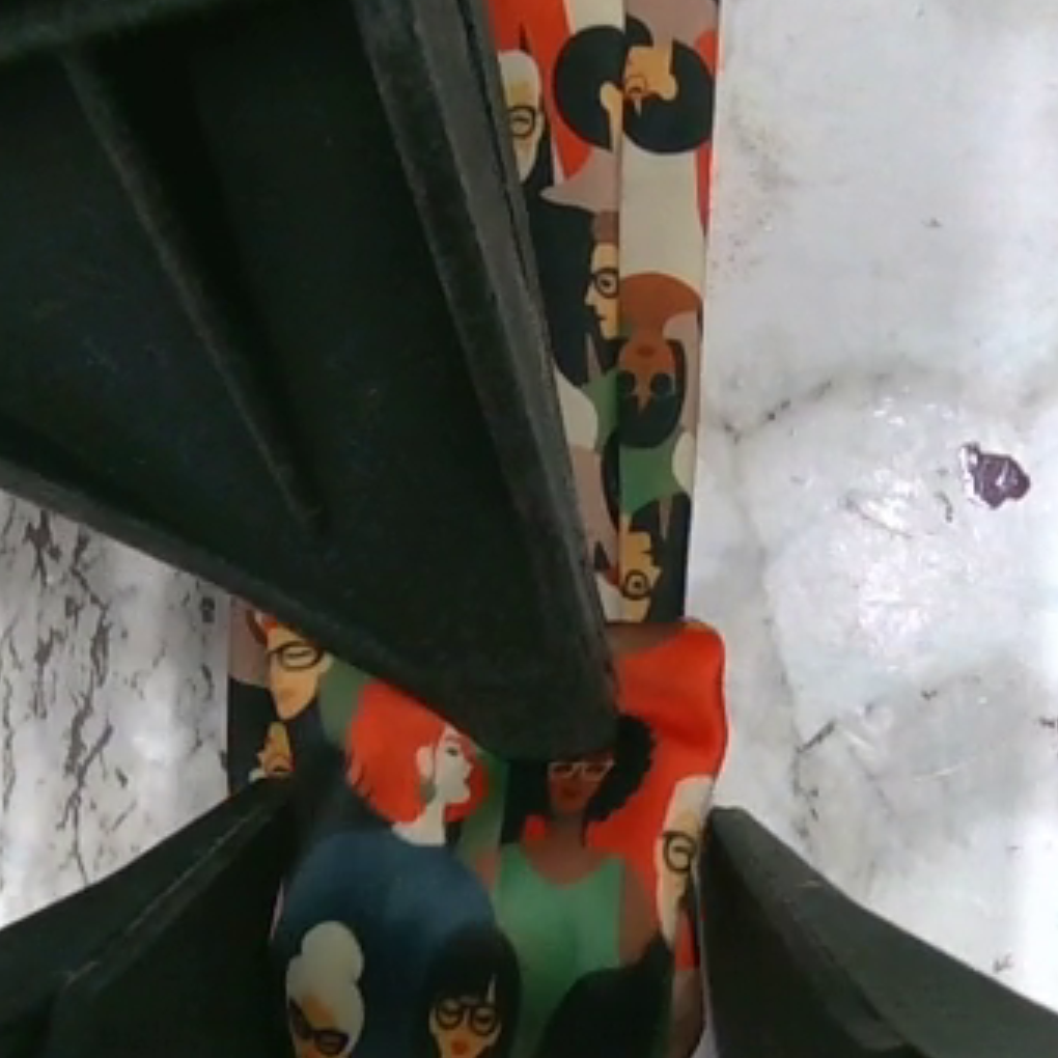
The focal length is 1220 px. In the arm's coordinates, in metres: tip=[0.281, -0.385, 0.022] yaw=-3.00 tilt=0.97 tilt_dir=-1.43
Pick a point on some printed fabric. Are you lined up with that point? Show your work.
Printed fabric: at (480, 969)
Where the gripper would land if it went straight down: (482, 840)
Error right in the picture: about 0.000 m
Error up in the picture: about -0.012 m
Picture right, in the arm's axes = (cos(yaw), sin(yaw)) = (cos(-3.00), sin(-3.00)) = (-0.990, -0.141)
Picture up, in the arm's axes = (-sin(yaw), cos(yaw)) = (0.141, -0.990)
Move = error right * picture right + error up * picture up = 0.000 * (-0.990, -0.141) + (-0.012) * (0.141, -0.990) = (-0.002, 0.012) m
Target = tip + move = (0.281, -0.385) + (-0.002, 0.012) = (0.279, -0.373) m
Distance to move = sqrt((-0.002)^2 + 0.012^2) = 0.012 m
Lined up (within 0.02 m)? 0.012 < 0.02, so yes
